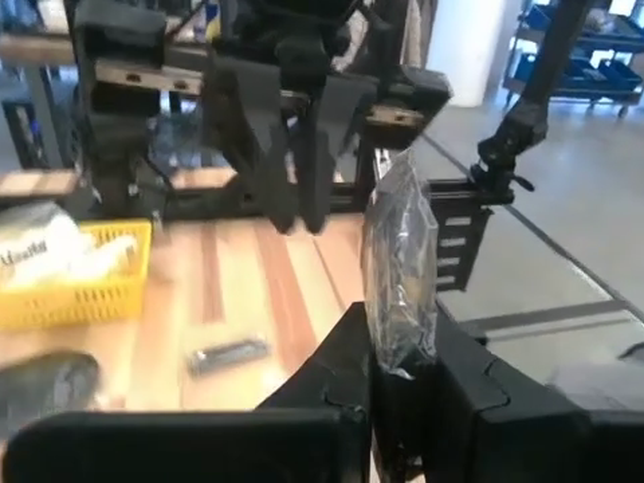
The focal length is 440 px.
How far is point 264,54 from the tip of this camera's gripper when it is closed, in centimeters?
15.6

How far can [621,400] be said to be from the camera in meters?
0.667

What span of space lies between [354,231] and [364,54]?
244 mm

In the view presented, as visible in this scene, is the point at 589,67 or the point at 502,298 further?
the point at 589,67

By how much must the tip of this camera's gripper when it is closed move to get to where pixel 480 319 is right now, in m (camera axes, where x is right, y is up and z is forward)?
(0.646, -0.308, 1.657)

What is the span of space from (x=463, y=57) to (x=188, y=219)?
405.3 cm

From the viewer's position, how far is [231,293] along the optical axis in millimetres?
509

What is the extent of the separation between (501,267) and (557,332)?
464 millimetres

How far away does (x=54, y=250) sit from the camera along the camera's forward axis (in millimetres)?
440

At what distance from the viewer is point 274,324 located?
468 millimetres

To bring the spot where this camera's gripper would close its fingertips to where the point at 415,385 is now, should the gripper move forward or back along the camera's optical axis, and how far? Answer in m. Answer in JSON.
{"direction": "back", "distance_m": 0.034}

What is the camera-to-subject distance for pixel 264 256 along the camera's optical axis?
0.574 metres

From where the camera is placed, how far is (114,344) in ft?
1.423

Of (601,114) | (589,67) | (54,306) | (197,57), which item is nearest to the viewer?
(197,57)

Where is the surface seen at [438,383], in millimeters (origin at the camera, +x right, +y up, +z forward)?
(19, -23, 70)

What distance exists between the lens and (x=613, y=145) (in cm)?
397.6

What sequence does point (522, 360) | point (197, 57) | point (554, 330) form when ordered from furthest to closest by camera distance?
point (554, 330), point (522, 360), point (197, 57)

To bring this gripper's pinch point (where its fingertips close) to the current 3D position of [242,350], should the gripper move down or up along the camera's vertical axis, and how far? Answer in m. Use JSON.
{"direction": "down", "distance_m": 0.087}

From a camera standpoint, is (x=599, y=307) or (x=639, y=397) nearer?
(x=639, y=397)

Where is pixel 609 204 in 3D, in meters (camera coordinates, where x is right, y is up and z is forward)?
(1.982, 0.255, 2.837)

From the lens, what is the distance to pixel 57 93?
70.88 inches

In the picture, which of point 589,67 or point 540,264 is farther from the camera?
point 589,67

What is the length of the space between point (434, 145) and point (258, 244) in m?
3.079

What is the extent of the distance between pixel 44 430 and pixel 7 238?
1.620 ft

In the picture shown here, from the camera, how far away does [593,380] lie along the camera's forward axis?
71.2 cm

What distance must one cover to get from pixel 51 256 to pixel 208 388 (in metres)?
0.202

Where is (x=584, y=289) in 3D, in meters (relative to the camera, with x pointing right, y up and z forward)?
(1.260, -0.229, 1.986)
